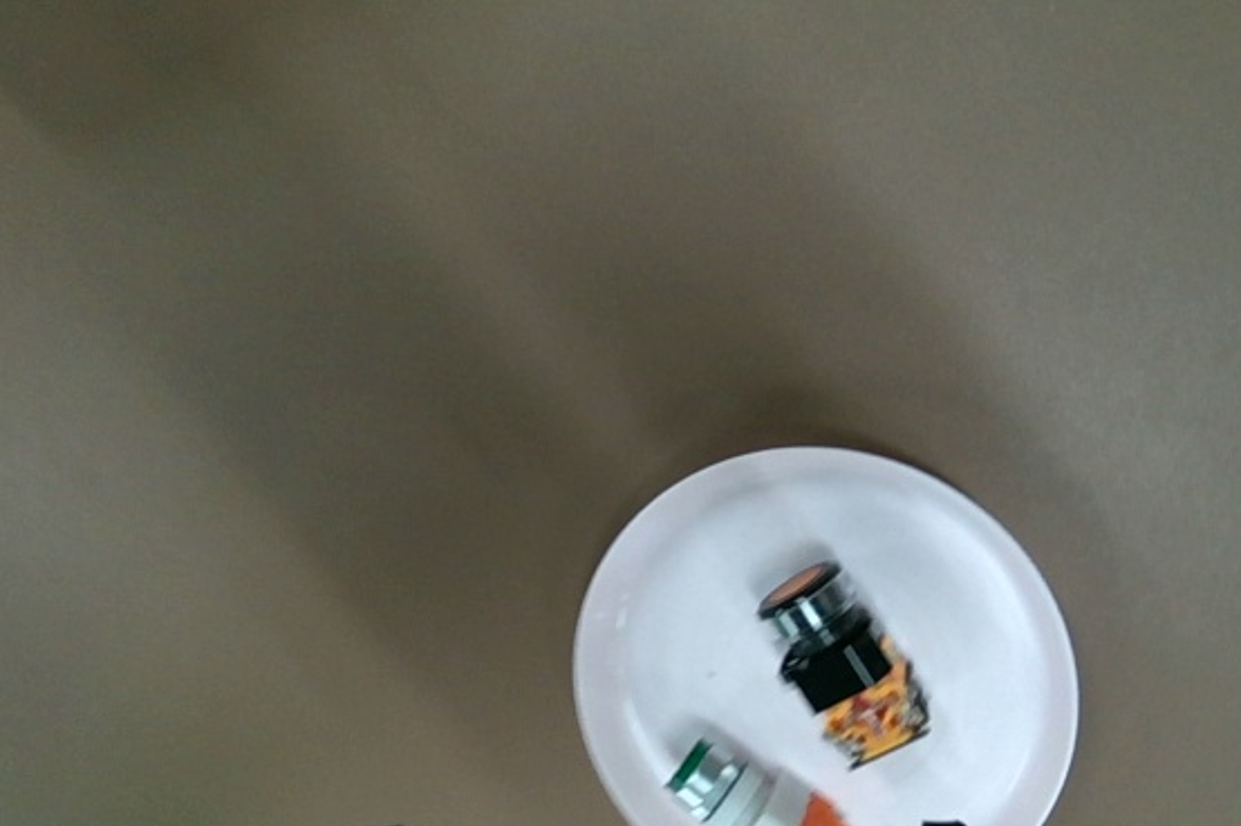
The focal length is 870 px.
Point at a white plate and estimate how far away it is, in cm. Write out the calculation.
Location: (675, 659)
Endpoints: (576, 686), (1076, 686)
Size in the image = 1076 - 576 = 500 px
Physical size ≈ 18.5 cm
Depth = focal length × physical size / size in the image = 870 × 18.5 / 500 = 32.2 cm
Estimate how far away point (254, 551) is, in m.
0.392
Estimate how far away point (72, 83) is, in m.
0.369
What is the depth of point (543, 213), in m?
0.327
